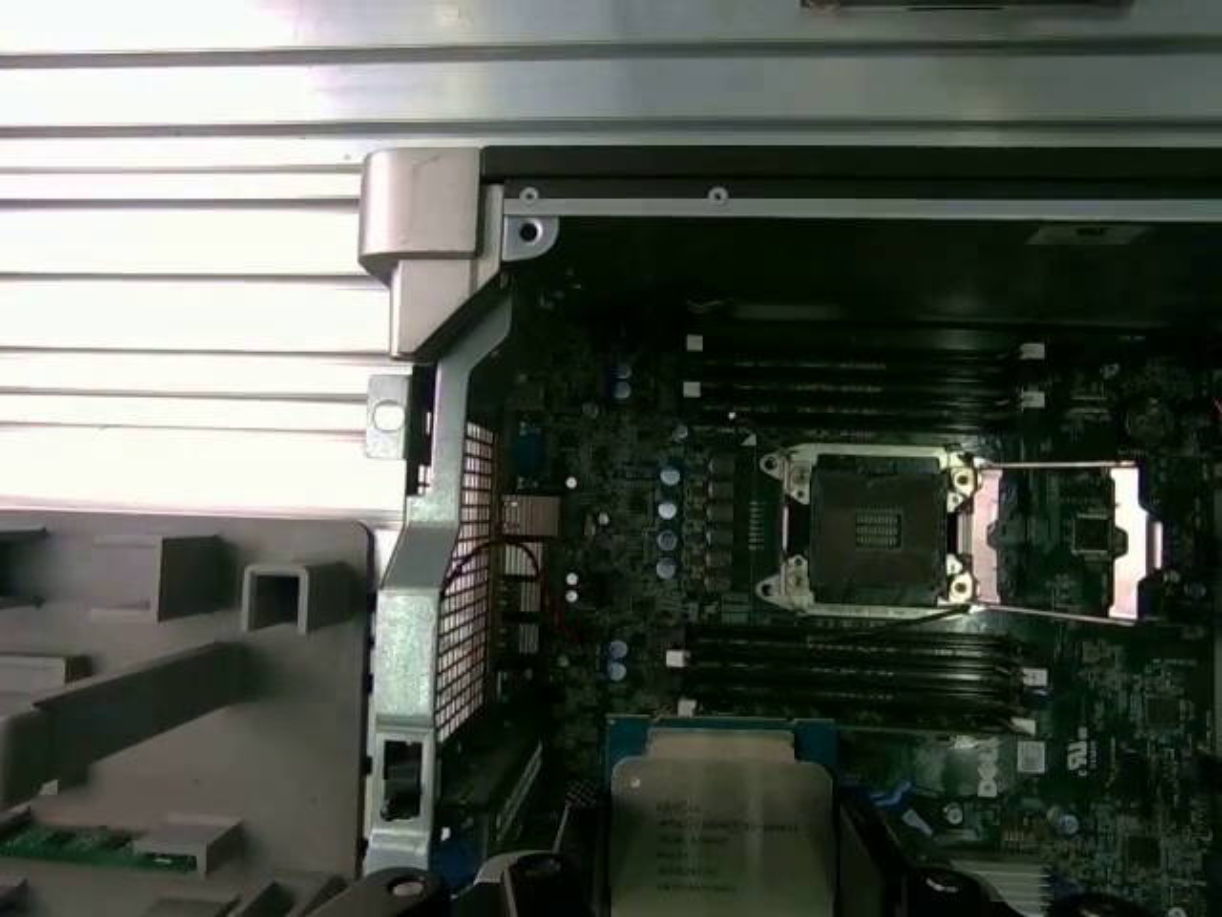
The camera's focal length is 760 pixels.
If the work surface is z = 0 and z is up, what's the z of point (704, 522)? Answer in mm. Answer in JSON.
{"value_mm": 20}
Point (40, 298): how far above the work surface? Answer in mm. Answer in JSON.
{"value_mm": 0}
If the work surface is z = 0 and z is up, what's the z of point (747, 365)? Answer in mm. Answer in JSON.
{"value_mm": 24}
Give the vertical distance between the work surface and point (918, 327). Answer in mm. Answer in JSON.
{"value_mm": 22}
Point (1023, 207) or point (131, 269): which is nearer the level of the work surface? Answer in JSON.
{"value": "point (131, 269)"}
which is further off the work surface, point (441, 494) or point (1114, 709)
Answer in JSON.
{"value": "point (441, 494)"}
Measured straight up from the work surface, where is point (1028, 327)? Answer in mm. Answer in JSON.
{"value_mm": 23}
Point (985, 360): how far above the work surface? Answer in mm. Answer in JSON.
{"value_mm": 23}
